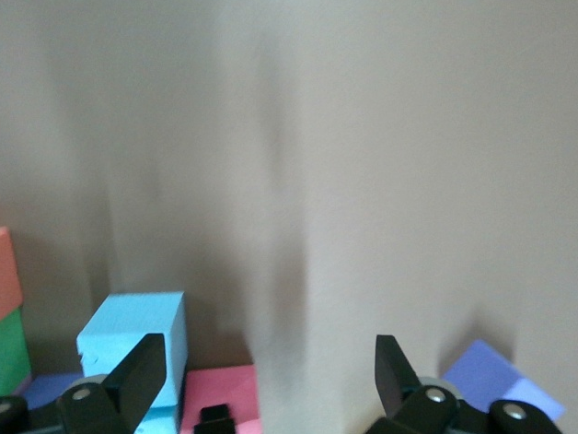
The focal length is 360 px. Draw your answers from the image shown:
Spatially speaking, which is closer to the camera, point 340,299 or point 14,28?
point 14,28

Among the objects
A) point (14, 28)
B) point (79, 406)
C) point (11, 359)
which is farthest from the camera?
point (11, 359)

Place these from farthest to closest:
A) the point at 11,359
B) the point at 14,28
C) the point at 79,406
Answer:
the point at 11,359 → the point at 14,28 → the point at 79,406

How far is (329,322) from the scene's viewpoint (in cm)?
31.6

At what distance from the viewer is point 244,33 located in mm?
255

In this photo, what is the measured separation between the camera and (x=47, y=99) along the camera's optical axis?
0.813 feet

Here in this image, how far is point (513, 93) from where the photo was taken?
0.291 m

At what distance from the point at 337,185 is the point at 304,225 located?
0.137ft

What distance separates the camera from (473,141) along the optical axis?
0.970 ft

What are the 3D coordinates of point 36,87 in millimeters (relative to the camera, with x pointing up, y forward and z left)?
(88, 245, 173)

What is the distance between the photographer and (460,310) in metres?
0.334

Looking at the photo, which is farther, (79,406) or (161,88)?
(161,88)

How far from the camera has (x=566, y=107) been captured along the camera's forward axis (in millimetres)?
300

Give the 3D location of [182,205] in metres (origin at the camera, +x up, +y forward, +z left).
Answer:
(0.009, 0.276, 0.082)

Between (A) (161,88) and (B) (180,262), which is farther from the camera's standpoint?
(B) (180,262)

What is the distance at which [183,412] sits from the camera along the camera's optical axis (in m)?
0.271

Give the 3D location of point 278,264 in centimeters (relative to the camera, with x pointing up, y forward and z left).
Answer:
(-4.0, 29.8, 0.9)

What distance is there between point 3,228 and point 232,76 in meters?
0.203

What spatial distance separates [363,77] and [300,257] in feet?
0.493

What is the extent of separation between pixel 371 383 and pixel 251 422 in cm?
13.1

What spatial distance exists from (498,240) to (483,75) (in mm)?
145

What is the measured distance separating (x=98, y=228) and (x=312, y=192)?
0.550 ft

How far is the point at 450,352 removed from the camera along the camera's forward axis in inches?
13.54
